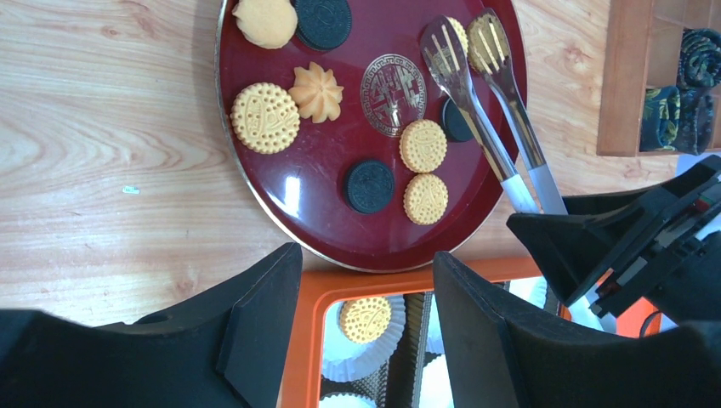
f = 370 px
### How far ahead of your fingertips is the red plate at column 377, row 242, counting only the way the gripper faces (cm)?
The red plate at column 377, row 242 is 10.7 cm ahead.

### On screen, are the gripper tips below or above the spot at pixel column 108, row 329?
In the photo, the gripper tips are above the spot at pixel column 108, row 329.

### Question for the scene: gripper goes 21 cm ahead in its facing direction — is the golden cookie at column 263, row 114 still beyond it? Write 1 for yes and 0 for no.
0

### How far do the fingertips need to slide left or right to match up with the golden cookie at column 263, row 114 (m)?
Around 0.073 m to the left.

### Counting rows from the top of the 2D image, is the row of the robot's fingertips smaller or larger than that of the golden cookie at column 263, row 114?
The row number is larger for the robot's fingertips.

